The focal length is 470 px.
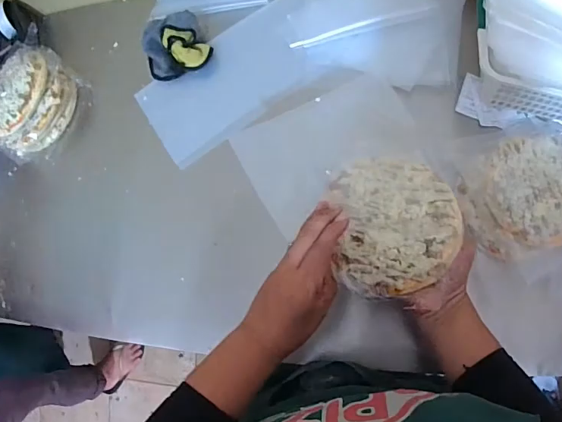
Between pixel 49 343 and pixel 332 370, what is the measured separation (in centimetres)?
74.2

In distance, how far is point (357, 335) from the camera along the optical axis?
0.638 metres

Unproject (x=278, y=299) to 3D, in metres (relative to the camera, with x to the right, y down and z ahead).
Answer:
(-0.002, 0.078, 0.404)

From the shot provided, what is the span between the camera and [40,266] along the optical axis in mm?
664

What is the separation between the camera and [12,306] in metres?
0.654

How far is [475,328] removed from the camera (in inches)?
16.41

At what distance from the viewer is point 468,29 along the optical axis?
649 mm

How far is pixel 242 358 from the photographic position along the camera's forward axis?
1.307ft

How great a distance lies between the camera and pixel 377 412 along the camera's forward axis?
0.273 m

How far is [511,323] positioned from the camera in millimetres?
516

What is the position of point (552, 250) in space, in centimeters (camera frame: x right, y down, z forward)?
(34.3, 4.6, 51.6)

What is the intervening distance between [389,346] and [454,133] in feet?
1.013

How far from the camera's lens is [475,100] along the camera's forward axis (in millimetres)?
609

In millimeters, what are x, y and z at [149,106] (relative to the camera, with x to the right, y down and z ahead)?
(-205, -163, 694)

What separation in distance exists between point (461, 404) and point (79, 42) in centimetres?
83.1

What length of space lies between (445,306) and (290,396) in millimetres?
184
